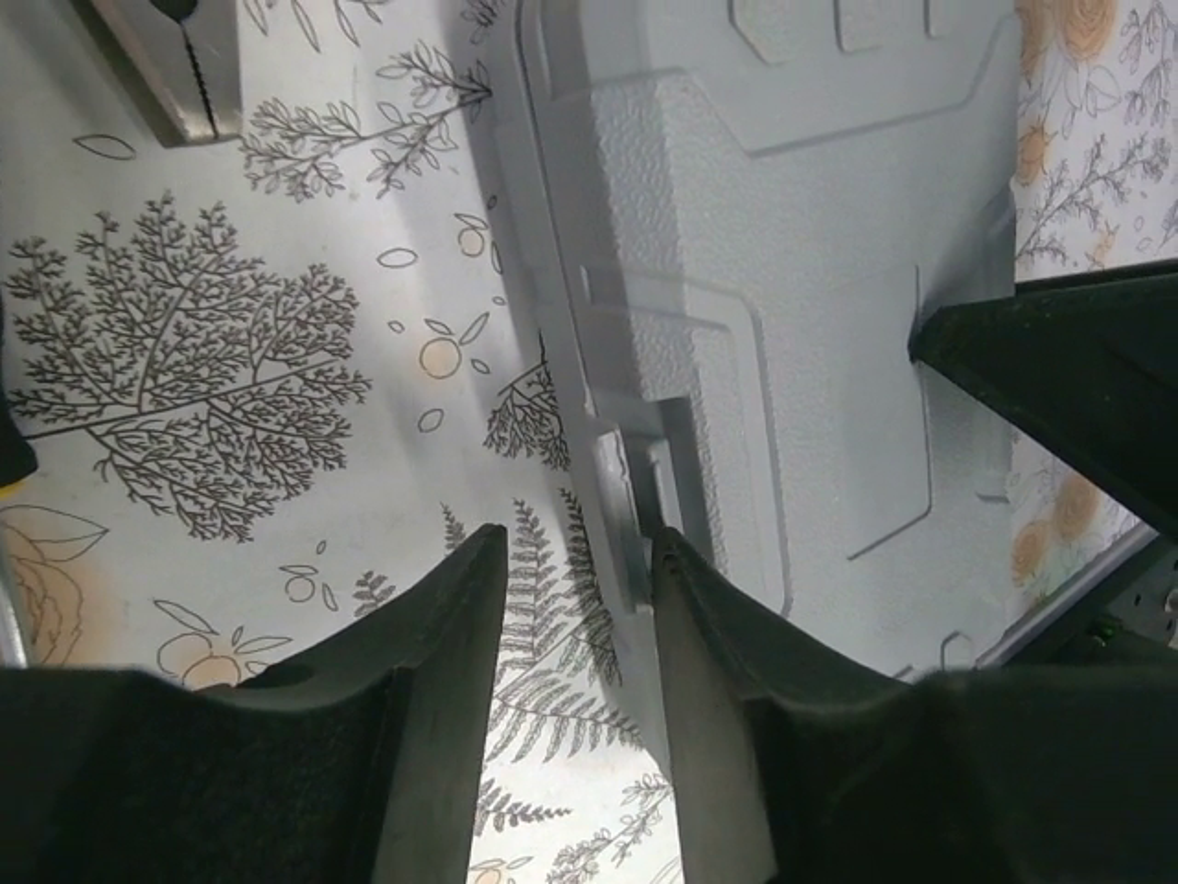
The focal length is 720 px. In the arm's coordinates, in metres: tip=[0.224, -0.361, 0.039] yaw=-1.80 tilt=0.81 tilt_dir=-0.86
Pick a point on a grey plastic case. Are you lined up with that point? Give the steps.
Grey plastic case: at (755, 185)
Going straight down, the gripper lands at: (514, 503)
Offset right in the image ≈ 0.025 m
Offset up in the image ≈ 0.069 m
Image right, in the arm's axes = (cos(yaw), sin(yaw)) = (cos(-1.80), sin(-1.80)) = (-0.227, -0.974)
Image up, in the arm's axes = (-sin(yaw), cos(yaw)) = (0.974, -0.227)
Move = offset right · image right + offset up · image up = 0.025 · (-0.227, -0.974) + 0.069 · (0.974, -0.227) = (0.062, -0.040) m
Target = tip + move = (0.224, -0.361) + (0.062, -0.040) = (0.286, -0.401) m
Length of the move = √(0.062² + (-0.040)²) = 0.074 m
Lined up (within 0.02 m)? 0.074 ≥ 0.02, so no
